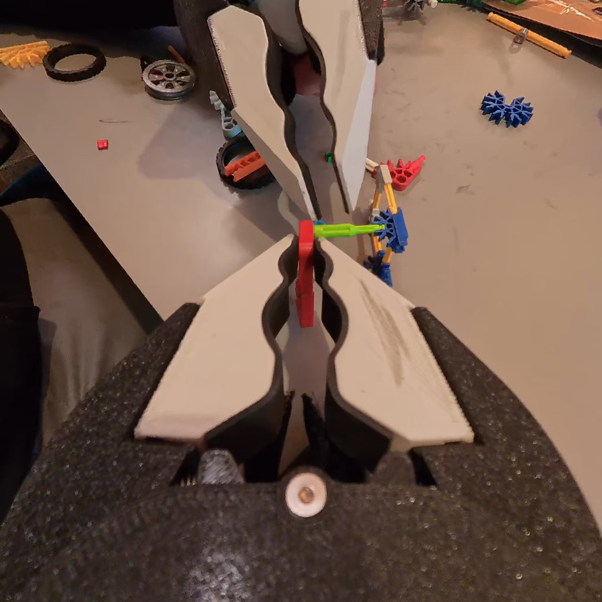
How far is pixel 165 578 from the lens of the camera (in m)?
0.046

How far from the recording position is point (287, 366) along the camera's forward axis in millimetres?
171

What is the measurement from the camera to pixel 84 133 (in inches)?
9.30

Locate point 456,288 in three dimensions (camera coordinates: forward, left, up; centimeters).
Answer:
(18.9, -8.7, 0.9)

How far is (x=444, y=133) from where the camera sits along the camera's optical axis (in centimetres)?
24.3

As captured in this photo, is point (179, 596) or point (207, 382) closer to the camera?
point (179, 596)

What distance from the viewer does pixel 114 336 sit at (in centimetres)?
30.6

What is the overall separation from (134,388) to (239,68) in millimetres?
144

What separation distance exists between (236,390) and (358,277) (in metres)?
0.053

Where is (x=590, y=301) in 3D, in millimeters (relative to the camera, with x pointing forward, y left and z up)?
(187, -161, 1)

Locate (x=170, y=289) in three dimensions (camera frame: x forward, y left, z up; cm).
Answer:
(18.7, 7.1, 0.8)

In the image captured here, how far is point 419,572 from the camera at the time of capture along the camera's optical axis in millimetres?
46

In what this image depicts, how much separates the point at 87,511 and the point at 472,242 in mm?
212

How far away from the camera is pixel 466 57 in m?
0.287

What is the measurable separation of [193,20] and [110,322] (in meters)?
0.247

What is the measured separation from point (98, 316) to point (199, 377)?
0.278 m

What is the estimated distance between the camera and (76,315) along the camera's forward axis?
30.2 cm

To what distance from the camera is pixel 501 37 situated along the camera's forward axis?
0.301 meters

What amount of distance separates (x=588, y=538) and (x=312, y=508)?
0.041m
